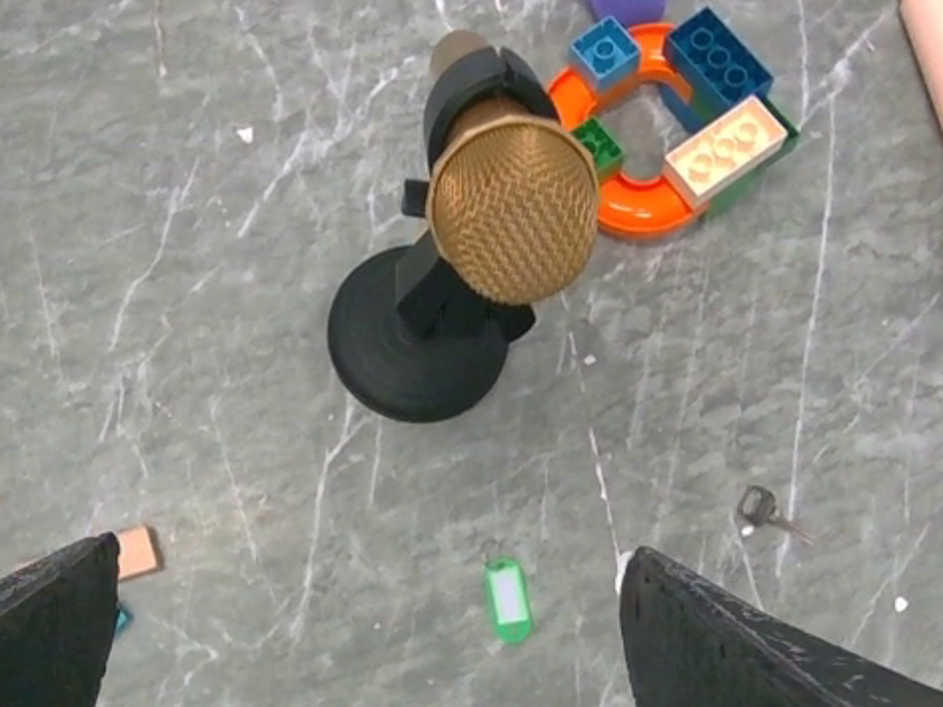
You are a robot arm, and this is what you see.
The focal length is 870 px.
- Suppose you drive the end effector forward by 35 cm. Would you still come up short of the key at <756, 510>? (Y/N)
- N
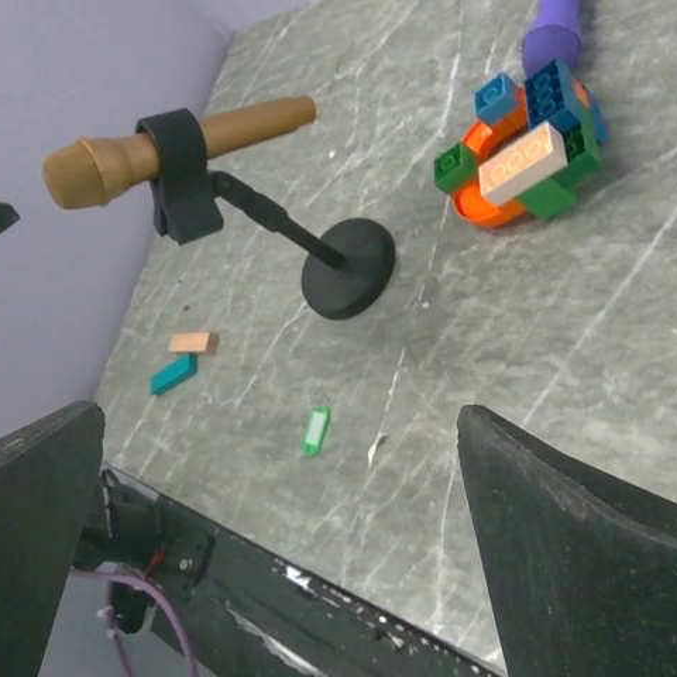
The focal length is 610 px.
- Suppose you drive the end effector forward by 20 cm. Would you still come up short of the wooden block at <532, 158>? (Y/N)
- Y
